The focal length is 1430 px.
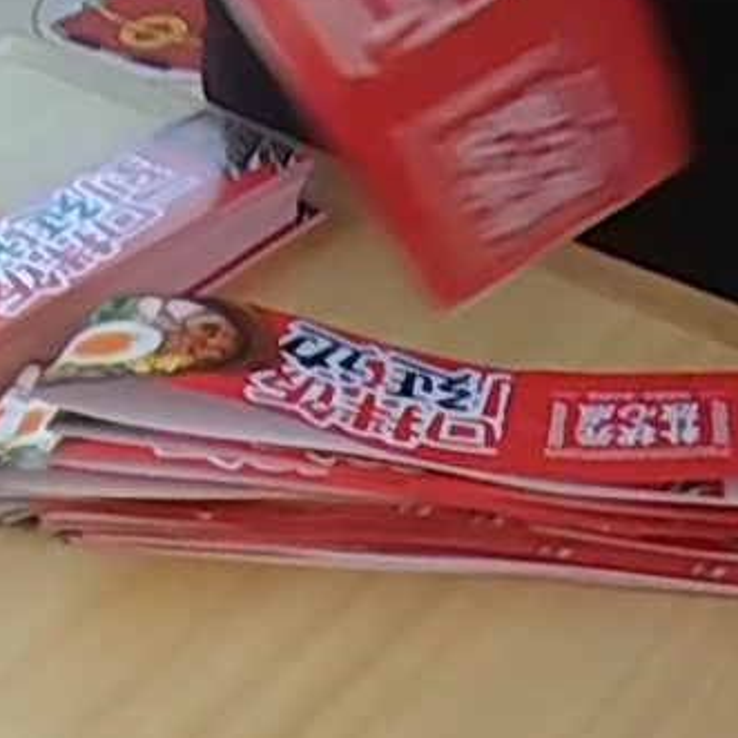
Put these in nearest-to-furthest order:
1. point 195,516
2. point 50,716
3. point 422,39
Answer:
point 422,39, point 50,716, point 195,516

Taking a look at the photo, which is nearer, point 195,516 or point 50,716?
point 50,716

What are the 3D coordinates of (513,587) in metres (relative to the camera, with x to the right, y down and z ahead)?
(0.051, 0.077, 0.497)

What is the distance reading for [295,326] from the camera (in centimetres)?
55.4

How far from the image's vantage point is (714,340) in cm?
60.7

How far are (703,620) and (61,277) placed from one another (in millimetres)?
306

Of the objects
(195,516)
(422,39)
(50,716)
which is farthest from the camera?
(195,516)

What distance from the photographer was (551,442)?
1.672 feet

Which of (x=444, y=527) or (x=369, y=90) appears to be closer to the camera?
(x=369, y=90)

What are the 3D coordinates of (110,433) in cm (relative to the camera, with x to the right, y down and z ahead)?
(-9.2, 2.3, 50.8)

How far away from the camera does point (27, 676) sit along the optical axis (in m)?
0.49

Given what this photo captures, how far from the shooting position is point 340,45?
32.6cm

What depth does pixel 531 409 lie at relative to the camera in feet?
1.74

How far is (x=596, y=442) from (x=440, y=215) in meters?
0.17

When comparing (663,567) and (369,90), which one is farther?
(663,567)

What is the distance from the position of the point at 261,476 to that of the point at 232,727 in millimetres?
88

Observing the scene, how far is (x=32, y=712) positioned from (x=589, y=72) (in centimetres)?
28.1

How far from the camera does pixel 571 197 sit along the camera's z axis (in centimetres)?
37.7

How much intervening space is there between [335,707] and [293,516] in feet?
0.25

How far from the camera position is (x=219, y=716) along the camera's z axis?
1.550ft

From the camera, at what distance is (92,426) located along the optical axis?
0.51 m

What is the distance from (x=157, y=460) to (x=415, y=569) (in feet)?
0.33

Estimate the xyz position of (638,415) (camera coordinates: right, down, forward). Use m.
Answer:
(0.099, 0.017, 0.522)
